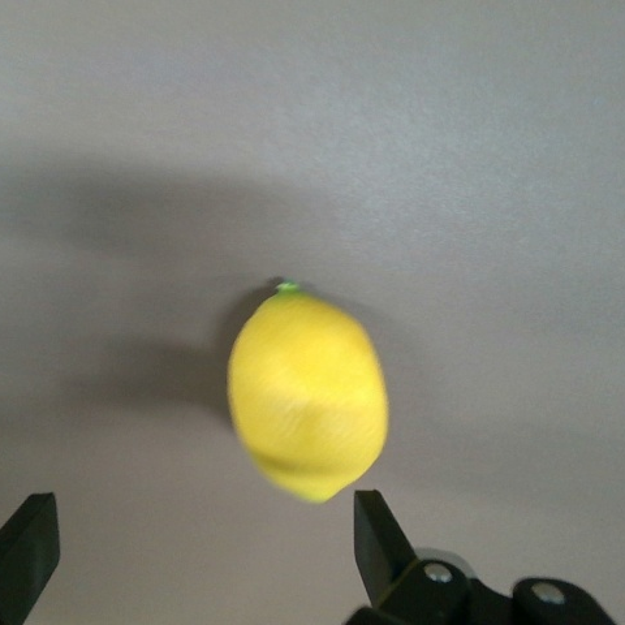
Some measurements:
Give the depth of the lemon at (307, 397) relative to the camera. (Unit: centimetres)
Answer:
18.0 centimetres.
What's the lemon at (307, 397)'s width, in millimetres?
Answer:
71 millimetres.
